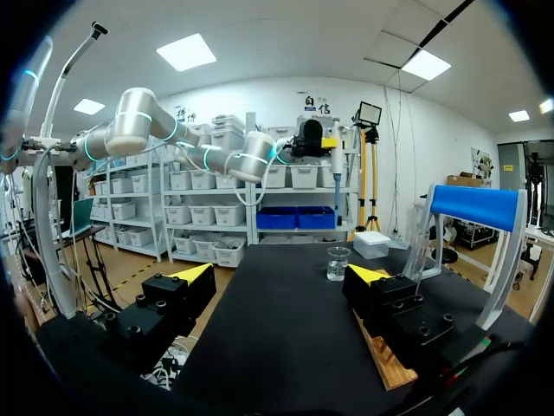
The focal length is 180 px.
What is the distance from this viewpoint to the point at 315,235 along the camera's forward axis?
2.317 metres

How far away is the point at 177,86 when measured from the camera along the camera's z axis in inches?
84.37

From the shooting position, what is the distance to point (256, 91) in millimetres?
2297

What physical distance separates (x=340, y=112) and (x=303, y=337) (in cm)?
264.7

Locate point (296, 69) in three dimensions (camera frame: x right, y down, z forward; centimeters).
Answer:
(22.0, -186.5, 207.6)

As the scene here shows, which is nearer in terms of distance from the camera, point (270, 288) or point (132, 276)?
point (270, 288)

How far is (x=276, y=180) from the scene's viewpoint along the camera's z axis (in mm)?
1849

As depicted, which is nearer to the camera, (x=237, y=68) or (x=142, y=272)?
(x=142, y=272)

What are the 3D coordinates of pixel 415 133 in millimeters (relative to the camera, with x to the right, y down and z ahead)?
(2183, -1113, 2225)

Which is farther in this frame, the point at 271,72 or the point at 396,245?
the point at 271,72

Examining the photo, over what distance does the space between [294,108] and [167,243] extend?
2.521 meters

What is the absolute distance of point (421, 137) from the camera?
2221 millimetres

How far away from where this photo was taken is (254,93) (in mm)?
2302

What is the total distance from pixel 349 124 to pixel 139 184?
3.056 metres

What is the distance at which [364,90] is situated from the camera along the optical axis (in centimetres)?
221.2

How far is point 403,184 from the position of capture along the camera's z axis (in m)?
2.302

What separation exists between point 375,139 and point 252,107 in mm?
1690
